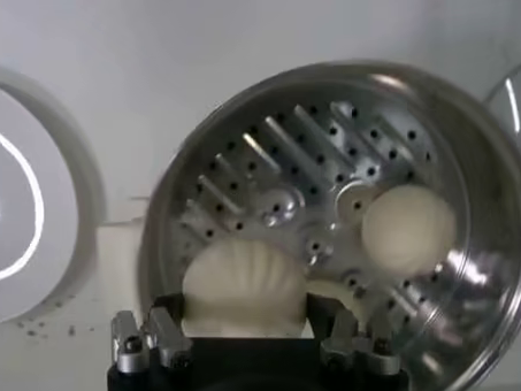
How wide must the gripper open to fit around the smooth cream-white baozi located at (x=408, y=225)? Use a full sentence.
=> The width across the smooth cream-white baozi located at (x=408, y=225) works out to 2.9 inches.
